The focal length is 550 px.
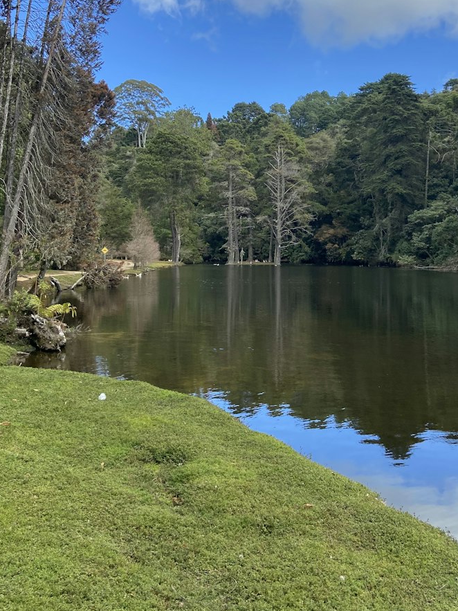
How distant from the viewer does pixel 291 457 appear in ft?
23.0

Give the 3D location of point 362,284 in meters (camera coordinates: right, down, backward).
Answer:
(9.33, -1.50, -37.99)

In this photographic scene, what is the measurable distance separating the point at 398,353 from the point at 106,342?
8.46 metres

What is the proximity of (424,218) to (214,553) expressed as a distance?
185 feet

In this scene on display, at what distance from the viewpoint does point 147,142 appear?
65692mm

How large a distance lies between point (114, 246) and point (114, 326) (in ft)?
108

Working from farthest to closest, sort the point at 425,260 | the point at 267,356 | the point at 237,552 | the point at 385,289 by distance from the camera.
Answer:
the point at 425,260
the point at 385,289
the point at 267,356
the point at 237,552

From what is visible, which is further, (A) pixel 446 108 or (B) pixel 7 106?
(A) pixel 446 108

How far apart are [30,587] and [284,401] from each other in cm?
765

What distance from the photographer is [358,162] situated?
67539 mm

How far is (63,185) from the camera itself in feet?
72.1

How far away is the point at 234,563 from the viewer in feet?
15.0

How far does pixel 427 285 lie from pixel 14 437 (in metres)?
33.3

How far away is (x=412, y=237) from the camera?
57.4m

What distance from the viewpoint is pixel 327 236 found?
221 ft

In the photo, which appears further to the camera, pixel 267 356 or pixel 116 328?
pixel 116 328

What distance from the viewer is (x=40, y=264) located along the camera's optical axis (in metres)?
24.1

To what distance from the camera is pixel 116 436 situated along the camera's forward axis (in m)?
7.09

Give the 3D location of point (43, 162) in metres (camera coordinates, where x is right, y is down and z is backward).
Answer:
(-6.92, -5.37, -20.59)

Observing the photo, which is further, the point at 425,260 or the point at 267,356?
the point at 425,260

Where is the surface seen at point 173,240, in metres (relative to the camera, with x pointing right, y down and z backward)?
(-6.78, -8.10, -67.46)

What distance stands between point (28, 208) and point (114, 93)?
9103mm

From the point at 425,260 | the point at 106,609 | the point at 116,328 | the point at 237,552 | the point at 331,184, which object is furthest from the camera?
the point at 331,184
